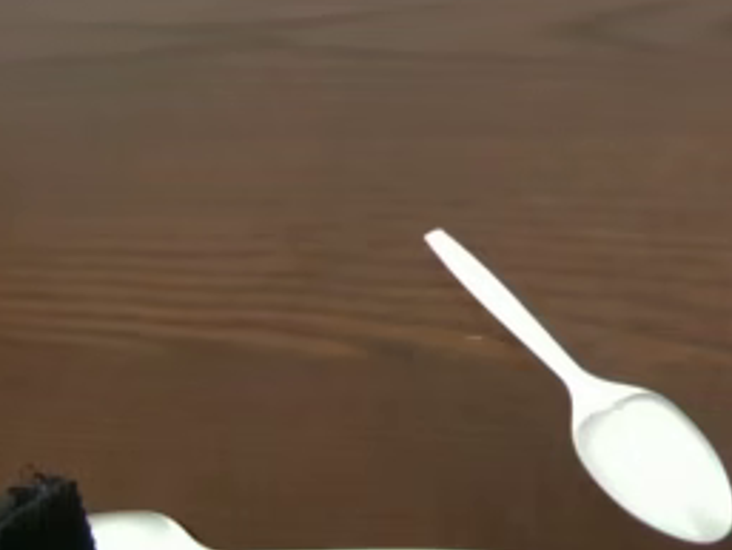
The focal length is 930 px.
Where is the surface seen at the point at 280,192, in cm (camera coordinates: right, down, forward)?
(-3.7, -3.8, 42.7)

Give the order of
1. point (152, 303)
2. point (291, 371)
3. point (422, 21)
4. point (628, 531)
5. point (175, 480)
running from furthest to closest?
point (422, 21) > point (152, 303) > point (291, 371) > point (175, 480) > point (628, 531)

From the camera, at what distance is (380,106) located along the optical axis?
470 millimetres

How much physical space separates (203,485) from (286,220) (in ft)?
0.44

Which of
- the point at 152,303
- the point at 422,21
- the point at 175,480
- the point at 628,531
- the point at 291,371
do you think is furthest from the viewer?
the point at 422,21

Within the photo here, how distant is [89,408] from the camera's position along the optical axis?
1.130ft

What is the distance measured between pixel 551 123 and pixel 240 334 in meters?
0.18

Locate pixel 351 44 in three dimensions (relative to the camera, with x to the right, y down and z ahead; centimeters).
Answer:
(-0.7, -13.2, 52.8)

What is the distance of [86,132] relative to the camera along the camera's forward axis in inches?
19.53

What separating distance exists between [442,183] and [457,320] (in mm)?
89

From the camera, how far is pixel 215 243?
40.5 centimetres

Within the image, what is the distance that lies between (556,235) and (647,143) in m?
0.08

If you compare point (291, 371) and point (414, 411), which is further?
point (291, 371)

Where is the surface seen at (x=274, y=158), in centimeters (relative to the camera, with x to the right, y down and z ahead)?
(-4.2, -5.6, 44.8)

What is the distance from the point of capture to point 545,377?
0.32 metres

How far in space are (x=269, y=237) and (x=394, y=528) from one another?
0.16 m

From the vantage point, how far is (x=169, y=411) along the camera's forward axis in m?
0.34

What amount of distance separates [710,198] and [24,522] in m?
0.33

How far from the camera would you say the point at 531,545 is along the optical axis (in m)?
0.27

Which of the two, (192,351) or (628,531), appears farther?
(192,351)

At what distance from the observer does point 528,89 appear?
1.508 feet

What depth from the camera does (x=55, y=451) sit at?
1.090 ft

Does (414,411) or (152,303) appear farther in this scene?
(152,303)
